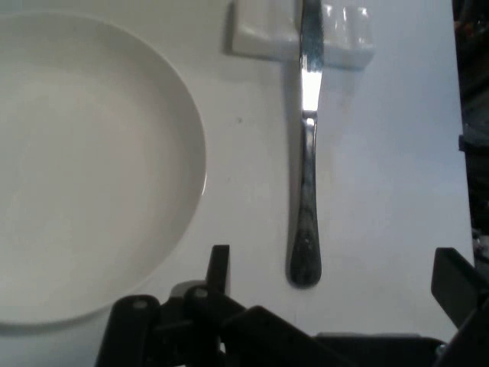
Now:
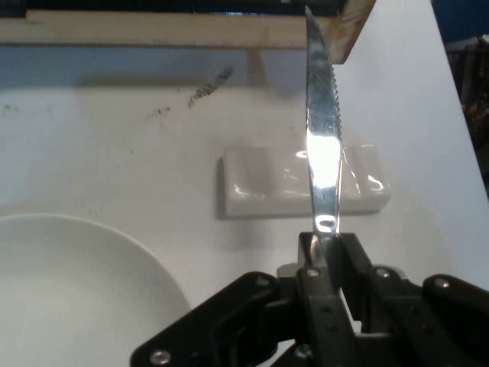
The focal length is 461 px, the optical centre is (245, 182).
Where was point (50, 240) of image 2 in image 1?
[83, 40]
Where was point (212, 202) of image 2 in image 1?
[221, 39]
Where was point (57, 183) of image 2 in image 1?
out of view
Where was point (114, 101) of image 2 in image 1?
out of view
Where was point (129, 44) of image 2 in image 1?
out of view
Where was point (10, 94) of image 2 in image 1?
out of view
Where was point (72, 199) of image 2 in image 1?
[100, 16]
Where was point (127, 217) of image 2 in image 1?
[146, 39]
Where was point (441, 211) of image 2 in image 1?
[415, 76]
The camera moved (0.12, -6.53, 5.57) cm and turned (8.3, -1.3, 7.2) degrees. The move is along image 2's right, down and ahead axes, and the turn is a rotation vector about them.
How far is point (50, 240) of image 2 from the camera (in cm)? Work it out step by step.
In image 1: (83, 40)
Lens distortion: small
With the camera's turn undone = (83, 40) rotated by (-8.3, 1.3, -7.2) degrees = (88, 131)
Disparity in y = 131 − 240 = -109 px
Pixels from centre = 131 − 182 = -51 px
Depth = (focal length × move down − pixels from centre × move ahead) / disparity = (461 × (-6.53) − (-51) × 5.57) / (-109) = (-3010.33 − (-284.07)) / (-109) = -2726.26 / (-109) = 25.0 cm
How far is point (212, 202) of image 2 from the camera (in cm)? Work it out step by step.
In image 1: (221, 39)
Lens distortion: small
With the camera's turn undone = (221, 39) rotated by (-8.3, 1.3, -7.2) degrees = (219, 113)
Disparity in y = 113 − 202 = -89 px
Pixels from centre = 113 − 182 = -69 px
Depth = (focal length × move down − pixels from centre × move ahead) / disparity = (461 × (-6.53) − (-69) × 5.57) / (-89) = (-3010.33 − (-384.33)) / (-89) = -2626 / (-89) = 29.5 cm
